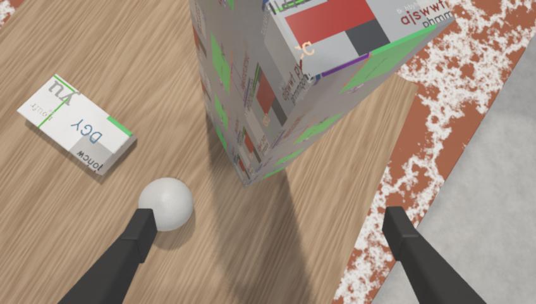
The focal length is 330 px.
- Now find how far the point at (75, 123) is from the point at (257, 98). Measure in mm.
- roughly 205 mm
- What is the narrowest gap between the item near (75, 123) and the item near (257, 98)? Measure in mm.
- roughly 61 mm
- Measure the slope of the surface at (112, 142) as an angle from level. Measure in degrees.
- roughly 0°
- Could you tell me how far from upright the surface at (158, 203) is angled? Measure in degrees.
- roughly 82°
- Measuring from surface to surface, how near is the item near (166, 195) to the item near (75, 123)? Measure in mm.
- roughly 38 mm
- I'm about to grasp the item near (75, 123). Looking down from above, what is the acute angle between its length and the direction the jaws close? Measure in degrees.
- roughly 37°
